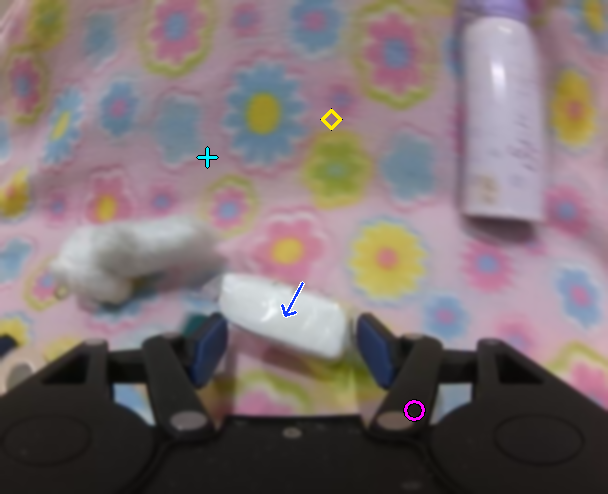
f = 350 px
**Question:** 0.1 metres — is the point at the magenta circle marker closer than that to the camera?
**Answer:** yes

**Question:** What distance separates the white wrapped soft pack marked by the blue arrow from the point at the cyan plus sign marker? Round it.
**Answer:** 0.17 metres

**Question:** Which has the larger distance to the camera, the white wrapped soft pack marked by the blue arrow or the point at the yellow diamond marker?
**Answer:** the point at the yellow diamond marker

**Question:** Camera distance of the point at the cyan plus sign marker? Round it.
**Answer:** 0.26 metres

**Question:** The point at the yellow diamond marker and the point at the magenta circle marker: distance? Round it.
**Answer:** 0.22 metres

